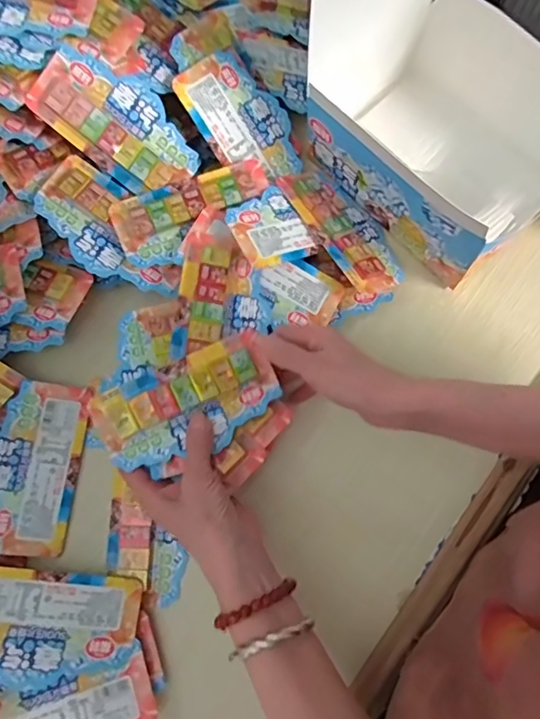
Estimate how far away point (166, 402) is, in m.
0.409
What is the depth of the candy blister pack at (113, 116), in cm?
46.3
